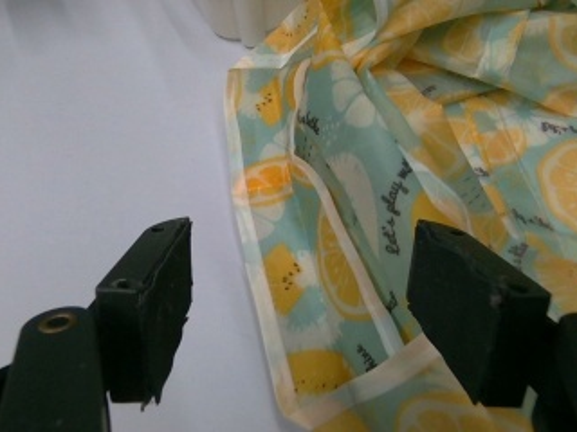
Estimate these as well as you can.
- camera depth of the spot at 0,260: 186 mm.
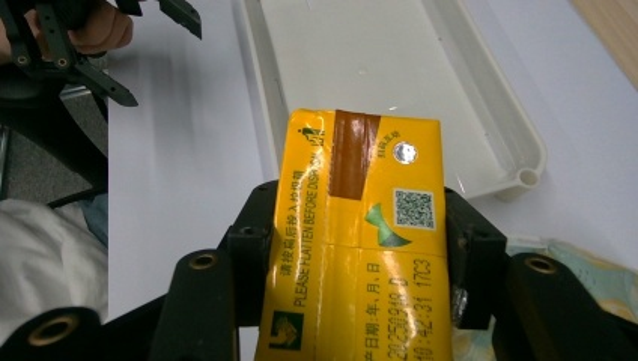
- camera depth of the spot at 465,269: 73 mm.
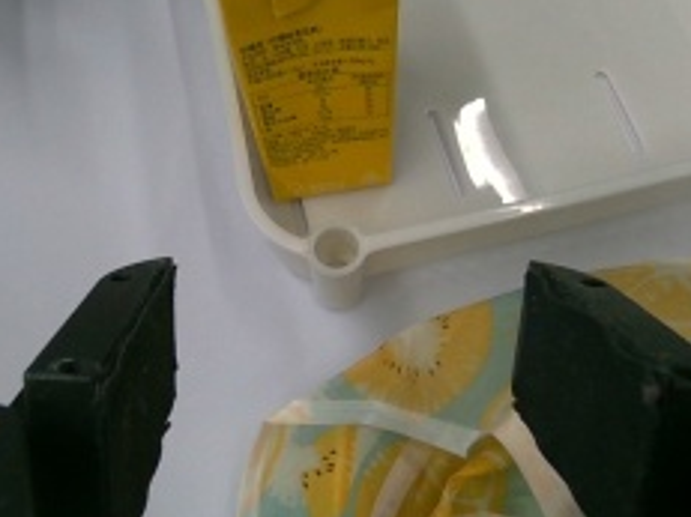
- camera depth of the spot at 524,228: 202 mm.
